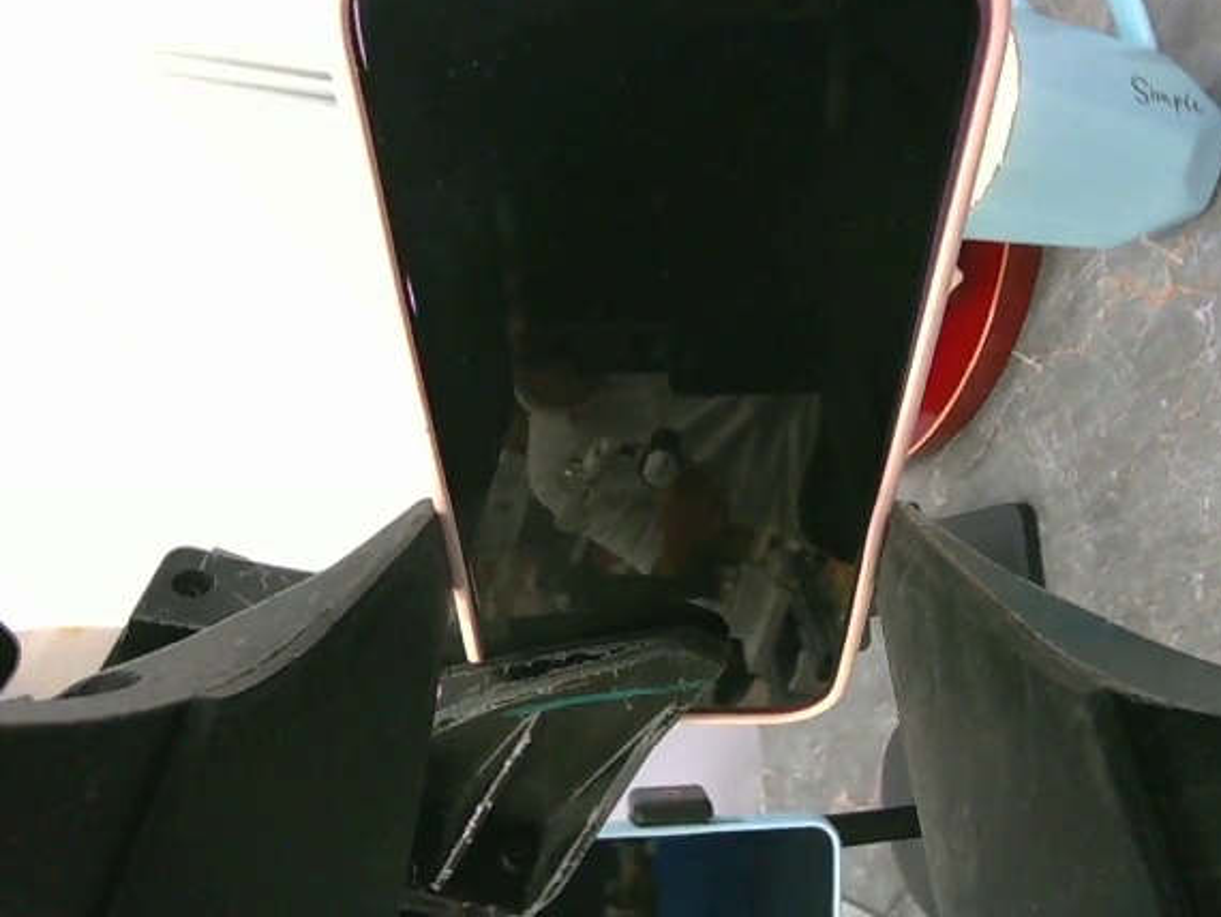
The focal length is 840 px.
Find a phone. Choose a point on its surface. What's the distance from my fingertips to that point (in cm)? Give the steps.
Where the fingertips would meet: at (671, 522), depth ≈ 14.9 cm
Phone: at (673, 125), depth ≈ 9.9 cm
Ahead = object depth - fingertip depth = 9.9 - 14.9 = -5.0 cm
Right of the fingertips ≈ 0.1 cm
Down from the fingertips ≈ -5.4 cm
Distance = √(ahead² + right² + down²) = √((-5.0)² + 0.1² + (-5.4)²) = 7.4 cm
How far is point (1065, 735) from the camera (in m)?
0.076
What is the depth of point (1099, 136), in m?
0.286
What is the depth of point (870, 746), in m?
0.544
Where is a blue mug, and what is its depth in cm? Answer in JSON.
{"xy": [1106, 146], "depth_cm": 28.9}
